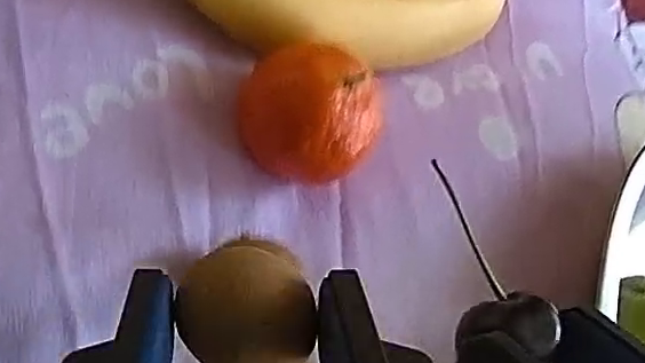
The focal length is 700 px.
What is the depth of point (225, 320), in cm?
11.7
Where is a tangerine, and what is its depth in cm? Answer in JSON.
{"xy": [308, 107], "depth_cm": 18.3}
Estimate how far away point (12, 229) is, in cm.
16.3
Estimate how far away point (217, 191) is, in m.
0.191
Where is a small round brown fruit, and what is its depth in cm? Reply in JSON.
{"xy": [244, 298], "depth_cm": 11.6}
